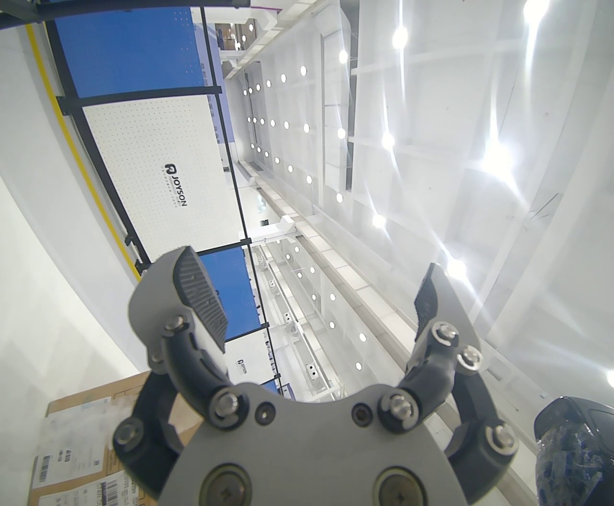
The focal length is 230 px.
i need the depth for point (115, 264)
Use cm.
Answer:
Approximately 190 cm.
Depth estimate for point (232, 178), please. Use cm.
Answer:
217 cm or so.
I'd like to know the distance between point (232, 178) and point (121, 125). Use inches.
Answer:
Somewhere around 36 in.
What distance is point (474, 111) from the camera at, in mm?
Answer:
I'd estimate 3154 mm.
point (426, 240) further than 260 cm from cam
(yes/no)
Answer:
yes
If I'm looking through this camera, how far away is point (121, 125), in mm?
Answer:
1715 mm from the camera.
